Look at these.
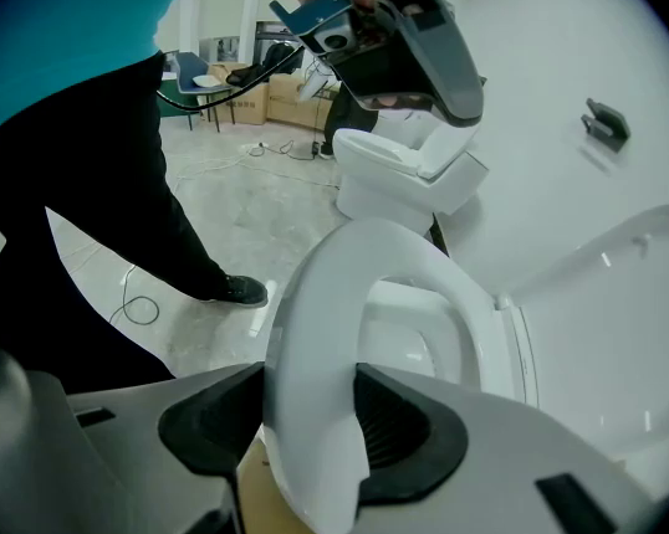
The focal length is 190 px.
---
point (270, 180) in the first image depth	113.6 cm
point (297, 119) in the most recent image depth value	176.5 cm
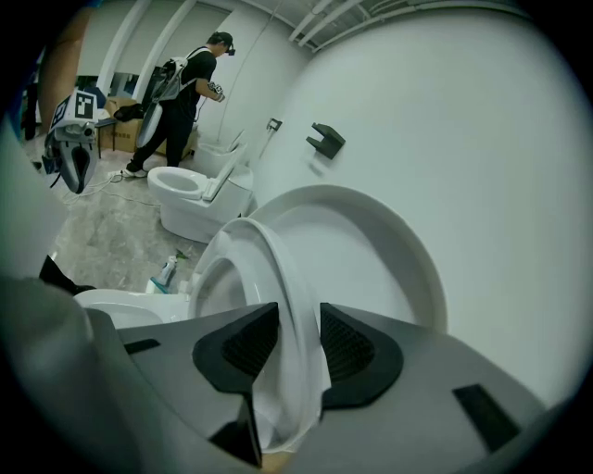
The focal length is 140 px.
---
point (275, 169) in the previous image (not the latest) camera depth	122.7 cm
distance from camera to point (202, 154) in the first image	112.4 cm
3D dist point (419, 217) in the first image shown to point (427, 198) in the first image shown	16.7 cm
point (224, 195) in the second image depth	80.9 cm
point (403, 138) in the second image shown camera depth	30.1 cm
